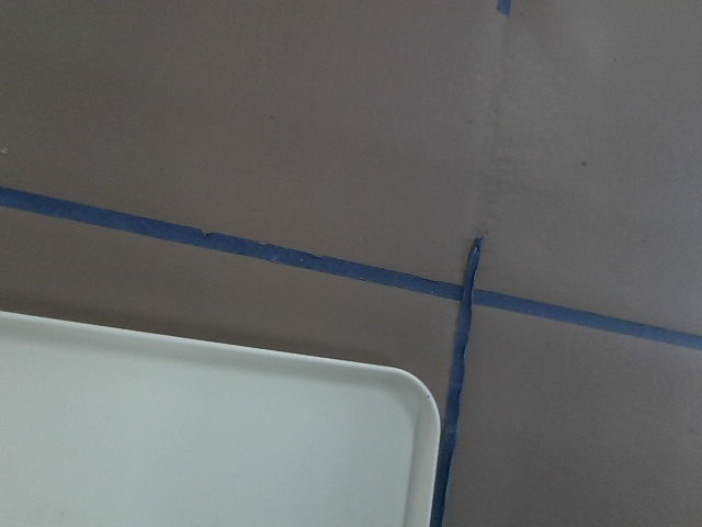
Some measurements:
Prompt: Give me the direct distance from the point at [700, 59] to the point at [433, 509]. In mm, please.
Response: 408 mm

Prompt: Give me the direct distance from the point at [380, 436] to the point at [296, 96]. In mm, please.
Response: 211 mm

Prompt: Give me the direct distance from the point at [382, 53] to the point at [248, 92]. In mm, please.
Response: 94 mm

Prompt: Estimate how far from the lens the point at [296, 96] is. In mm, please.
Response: About 316 mm from the camera.

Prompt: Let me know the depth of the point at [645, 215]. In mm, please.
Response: Estimated at 376 mm.

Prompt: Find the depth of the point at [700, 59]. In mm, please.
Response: 414 mm, roughly.

